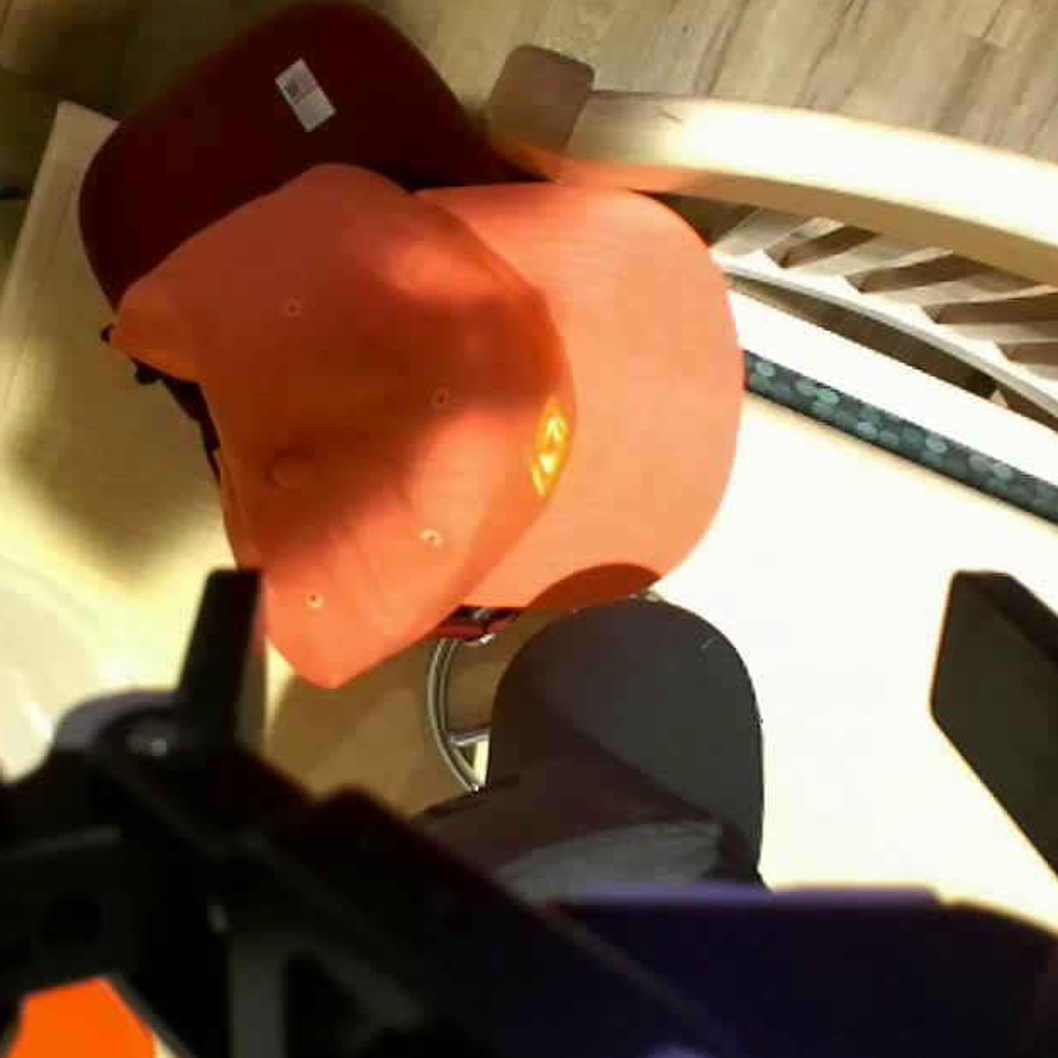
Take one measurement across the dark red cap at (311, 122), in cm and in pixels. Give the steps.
Physical span ≈ 16.6 cm
Edge pixels: (82, 190), (445, 83)
Span in the image = sqrt((445 - 82)^2 + (190 - 83)^2) = 378 px
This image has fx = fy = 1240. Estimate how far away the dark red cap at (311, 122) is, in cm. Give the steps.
Depth = focal length * physical span / span in the image = 1240 * 16.6 / 378 = 54.5 cm
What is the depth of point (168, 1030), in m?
0.109
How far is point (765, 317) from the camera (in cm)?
87.0
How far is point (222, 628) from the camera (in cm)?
13.8
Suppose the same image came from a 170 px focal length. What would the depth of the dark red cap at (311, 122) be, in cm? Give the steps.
Depth = focal length * physical span / span in the image = 170 * 16.6 / 378 = 7.5 cm
